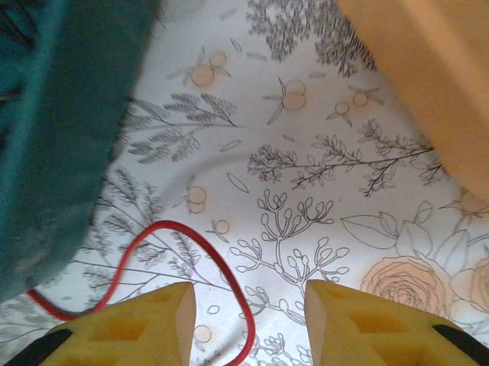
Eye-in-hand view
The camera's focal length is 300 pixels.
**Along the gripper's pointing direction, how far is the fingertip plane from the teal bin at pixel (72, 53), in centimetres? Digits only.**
3.6

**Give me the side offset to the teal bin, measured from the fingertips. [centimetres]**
5.8 left

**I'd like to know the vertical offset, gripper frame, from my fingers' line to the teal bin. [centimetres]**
6.9 up

